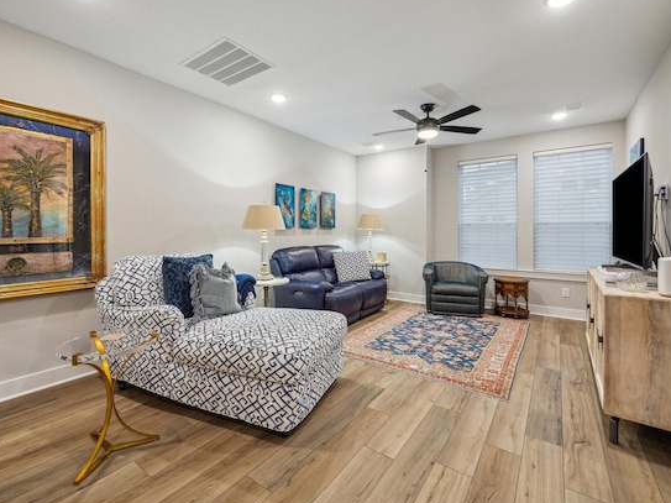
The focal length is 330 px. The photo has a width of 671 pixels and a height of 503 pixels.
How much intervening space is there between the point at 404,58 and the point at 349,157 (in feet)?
11.0

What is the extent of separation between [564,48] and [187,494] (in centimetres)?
386

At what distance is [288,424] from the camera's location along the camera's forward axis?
1904 millimetres

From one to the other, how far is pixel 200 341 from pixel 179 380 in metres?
0.38

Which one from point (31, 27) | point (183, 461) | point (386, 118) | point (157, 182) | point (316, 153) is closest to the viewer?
point (183, 461)

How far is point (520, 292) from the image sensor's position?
465cm

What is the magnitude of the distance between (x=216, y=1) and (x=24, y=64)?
1.53m

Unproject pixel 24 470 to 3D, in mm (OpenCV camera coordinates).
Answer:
(-1577, 1105, 1567)

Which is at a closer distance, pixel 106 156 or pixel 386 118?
pixel 106 156

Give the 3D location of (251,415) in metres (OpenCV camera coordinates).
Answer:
(-0.51, 0.99, 1.96)

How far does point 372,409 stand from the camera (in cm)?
228

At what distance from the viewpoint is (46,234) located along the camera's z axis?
2342 mm

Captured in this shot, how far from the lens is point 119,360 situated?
2.35 meters

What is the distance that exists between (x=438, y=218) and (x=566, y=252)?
1.86 m

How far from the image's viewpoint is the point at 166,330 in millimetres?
2105

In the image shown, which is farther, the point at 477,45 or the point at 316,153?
the point at 316,153

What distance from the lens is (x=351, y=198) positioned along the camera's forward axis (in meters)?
6.20

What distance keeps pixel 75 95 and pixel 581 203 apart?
5.96m

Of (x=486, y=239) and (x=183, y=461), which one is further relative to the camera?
(x=486, y=239)

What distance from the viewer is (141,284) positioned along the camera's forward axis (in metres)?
2.39

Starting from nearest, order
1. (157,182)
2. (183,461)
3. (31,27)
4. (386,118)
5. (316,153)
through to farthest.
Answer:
1. (183,461)
2. (31,27)
3. (157,182)
4. (386,118)
5. (316,153)

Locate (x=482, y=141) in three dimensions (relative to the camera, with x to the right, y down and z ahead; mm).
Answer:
(2305, -1747, 5395)

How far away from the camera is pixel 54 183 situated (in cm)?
238
